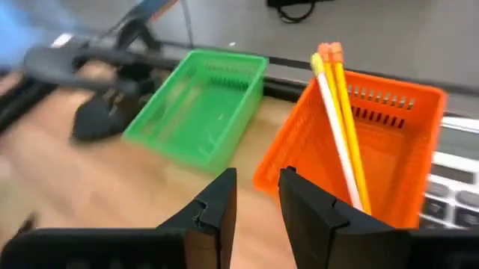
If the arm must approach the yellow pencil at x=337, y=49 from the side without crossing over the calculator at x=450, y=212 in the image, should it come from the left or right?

left

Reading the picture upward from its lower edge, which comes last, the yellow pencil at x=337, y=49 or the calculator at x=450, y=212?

the yellow pencil

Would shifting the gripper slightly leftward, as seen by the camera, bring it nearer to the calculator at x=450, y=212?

no

